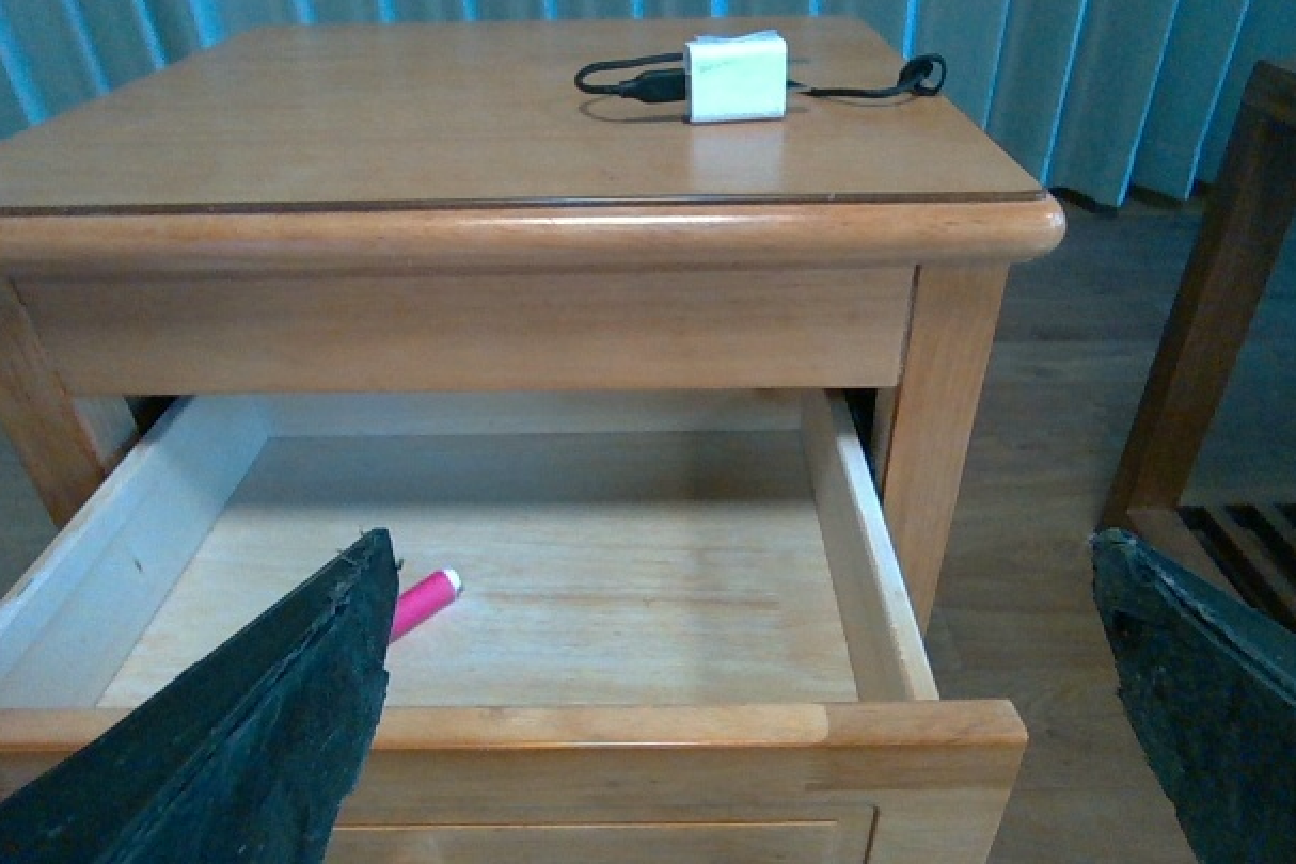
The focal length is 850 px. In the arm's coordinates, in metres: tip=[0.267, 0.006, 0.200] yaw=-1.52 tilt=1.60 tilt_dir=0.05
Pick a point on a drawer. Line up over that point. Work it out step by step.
Drawer: at (852, 547)
Where the gripper would land: below the picture
Offset right in the picture ≈ 0.069 m
Offset up in the picture ≈ 0.209 m
Picture right, in the arm's axes = (cos(yaw), sin(yaw)) = (cos(-1.52), sin(-1.52)) = (0.051, -0.999)
Picture up, in the arm's axes = (-sin(yaw), cos(yaw)) = (0.999, 0.051)
Move = offset right × picture right + offset up × picture up = 0.069 × (0.051, -0.999) + 0.209 × (0.999, 0.051) = (0.212, -0.058) m
New position = tip + move = (0.267, 0.006) + (0.212, -0.058) = (0.479, -0.052) m
Distance to move = √(0.212² + (-0.058)²) = 0.220 m
Already lined up (within 0.02 m)? 0.220 ≥ 0.02, so no
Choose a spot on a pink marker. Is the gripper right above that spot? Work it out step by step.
Pink marker: at (421, 600)
Where the gripper would land: below the picture
Offset right in the picture ≈ -0.131 m
Offset up in the picture ≈ 0.224 m
Picture right, in the arm's axes = (cos(yaw), sin(yaw)) = (cos(-1.52), sin(-1.52)) = (0.051, -0.999)
Picture up, in the arm's axes = (-sin(yaw), cos(yaw)) = (0.999, 0.051)
Move = offset right × picture right + offset up × picture up = -0.131 × (0.051, -0.999) + 0.224 × (0.999, 0.051) = (0.217, 0.142) m
New position = tip + move = (0.267, 0.006) + (0.217, 0.142) = (0.484, 0.148) m
Distance to move = √(0.217² + 0.142²) = 0.259 m
Lined up (within 0.02 m)? 0.259 ≥ 0.02, so no
